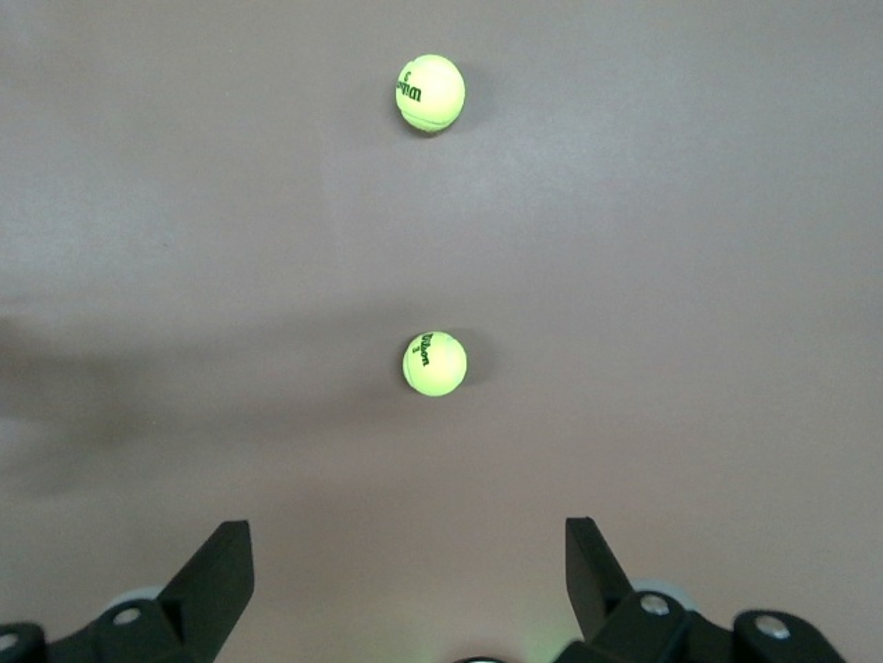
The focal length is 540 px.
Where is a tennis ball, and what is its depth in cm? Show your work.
Pixel: (431, 90)
Endpoints: (396, 93), (464, 93)
Span in pixels = 464 − 396 = 68 px
Actual span ≈ 6.5 cm
Distance from the camera = focal length × actual span ÷ span in pixels = 540 × 6.5 ÷ 68 = 51.6 cm
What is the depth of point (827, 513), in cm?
65.3
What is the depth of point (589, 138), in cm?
56.5
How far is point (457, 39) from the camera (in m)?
0.55
